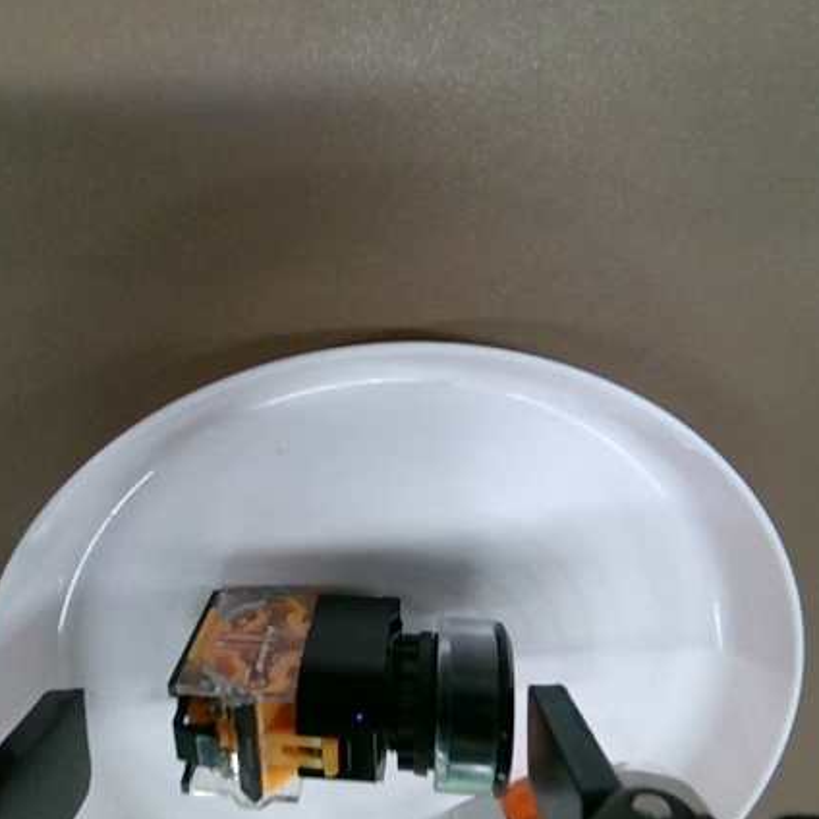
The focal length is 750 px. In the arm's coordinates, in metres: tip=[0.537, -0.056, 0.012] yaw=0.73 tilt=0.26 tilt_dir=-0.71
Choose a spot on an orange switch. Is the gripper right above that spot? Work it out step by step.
Orange switch: at (342, 715)
Where the gripper would land: (306, 699)
Gap right in the picture ~ 0.008 m
Gap up in the picture ~ 0.010 m, after correcting for the viewing angle (in raw pixels, the point is below the landing spot)
Picture right, in the arm's axes = (cos(yaw), sin(yaw)) = (cos(0.73), sin(0.73)) = (0.745, 0.667)
Picture up, in the arm's axes = (-sin(yaw), cos(yaw)) = (-0.667, 0.745)
Move = gap right * picture right + gap up * picture up = 0.008 * (0.745, 0.667) + 0.010 * (-0.667, 0.745) = (-0.001, 0.013) m
Target = tip + move = (0.537, -0.056) + (-0.001, 0.013) = (0.536, -0.043) m
Distance to move = sqrt((-0.001)**2 + 0.013**2) = 0.013 m
Lined up (within 0.02 m)? 0.013 < 0.02, so yes
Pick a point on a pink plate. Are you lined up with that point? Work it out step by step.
Pink plate: at (371, 464)
Where the gripper would land: (306, 699)
Gap right in the picture ~ 0.016 m
Gap up in the picture ~ 0.049 m
Picture right, in the arm's axes = (cos(yaw), sin(yaw)) = (cos(0.73), sin(0.73)) = (0.745, 0.667)
Picture up, in the arm's axes = (-sin(yaw), cos(yaw)) = (-0.667, 0.745)
Move = gap right * picture right + gap up * picture up = 0.016 * (0.745, 0.667) + 0.049 * (-0.667, 0.745) = (-0.021, 0.047) m
Target = tip + move = (0.537, -0.056) + (-0.021, 0.047) = (0.516, -0.009) m
Distance to move = sqrt((-0.021)**2 + 0.047**2) = 0.051 m
Lined up (within 0.02 m)? 0.051 >= 0.02, so no
